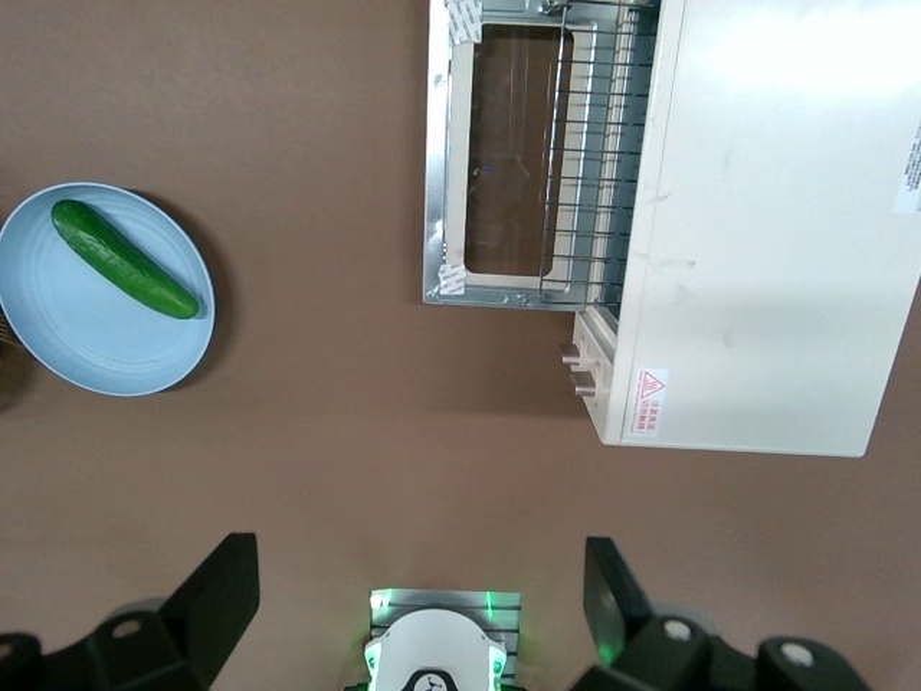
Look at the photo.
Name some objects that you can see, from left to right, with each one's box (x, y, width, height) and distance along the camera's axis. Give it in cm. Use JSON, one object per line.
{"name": "light blue plate", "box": [0, 183, 214, 213], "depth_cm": 60.1}
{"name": "green cucumber", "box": [52, 200, 147, 120], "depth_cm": 53.3}
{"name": "white toaster oven", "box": [423, 0, 498, 456], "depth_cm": 35.6}

